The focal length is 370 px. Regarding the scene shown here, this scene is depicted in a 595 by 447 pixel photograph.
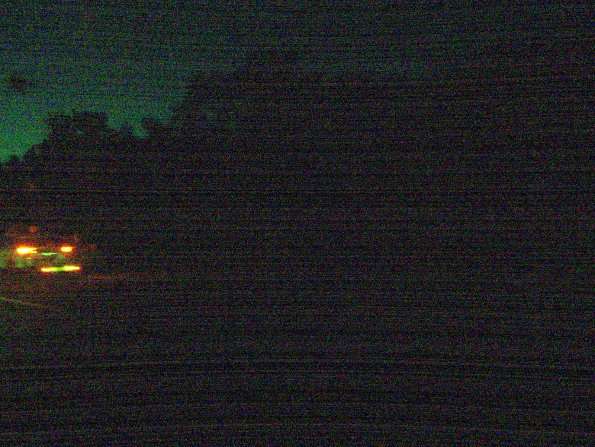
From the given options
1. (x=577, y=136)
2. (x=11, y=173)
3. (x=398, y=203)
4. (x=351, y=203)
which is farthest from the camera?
(x=11, y=173)

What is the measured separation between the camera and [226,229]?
21.0 meters

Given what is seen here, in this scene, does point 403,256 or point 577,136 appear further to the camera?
point 577,136

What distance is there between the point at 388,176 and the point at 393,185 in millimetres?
612

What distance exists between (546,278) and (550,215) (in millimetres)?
3103

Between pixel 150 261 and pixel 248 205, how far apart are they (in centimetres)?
773

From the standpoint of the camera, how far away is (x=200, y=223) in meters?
23.2

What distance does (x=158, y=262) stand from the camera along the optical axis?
675 inches

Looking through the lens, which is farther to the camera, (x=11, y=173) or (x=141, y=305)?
(x=11, y=173)

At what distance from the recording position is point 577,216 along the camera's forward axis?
41.7 ft

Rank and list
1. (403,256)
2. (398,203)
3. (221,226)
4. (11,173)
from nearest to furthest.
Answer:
(403,256), (398,203), (221,226), (11,173)

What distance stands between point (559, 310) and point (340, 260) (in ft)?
24.8

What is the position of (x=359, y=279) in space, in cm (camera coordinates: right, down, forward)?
(205, 179, 1207)

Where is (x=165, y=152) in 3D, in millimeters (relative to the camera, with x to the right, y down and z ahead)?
(-21006, -10867, 57968)

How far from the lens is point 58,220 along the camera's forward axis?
33.3 metres

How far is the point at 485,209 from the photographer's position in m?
15.0

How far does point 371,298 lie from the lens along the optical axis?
896cm

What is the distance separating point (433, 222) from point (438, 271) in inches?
160

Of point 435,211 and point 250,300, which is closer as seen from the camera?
point 250,300

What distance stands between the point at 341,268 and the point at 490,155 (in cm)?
1459

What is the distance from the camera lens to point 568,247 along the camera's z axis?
1174cm

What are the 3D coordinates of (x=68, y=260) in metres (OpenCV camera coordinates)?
(-7.35, 1.13, 11.61)

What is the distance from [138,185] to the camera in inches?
1392
